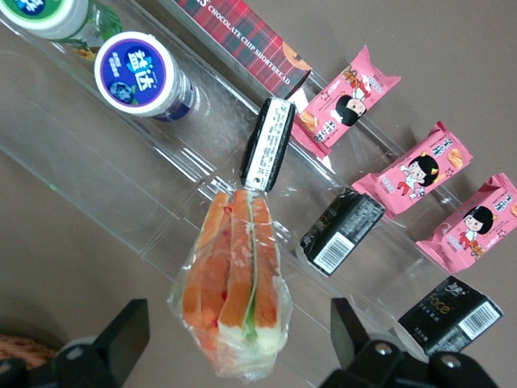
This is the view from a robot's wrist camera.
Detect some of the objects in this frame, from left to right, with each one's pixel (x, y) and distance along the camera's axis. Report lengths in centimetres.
1. brown woven object: [35, 355], 35.8 cm
2. blue-lidded gum bottle: [135, 73], 20.8 cm
3. clear plastic tray: [152, 184], 38.0 cm
4. wrapped sandwich: [231, 293], 15.4 cm
5. red plaid cookie box: [241, 33], 26.3 cm
6. black coffee candy box: [265, 149], 24.4 cm
7. pink snack packet: [331, 113], 31.8 cm
8. pink snack packet: [432, 162], 32.6 cm
9. pink snack packet: [484, 220], 33.5 cm

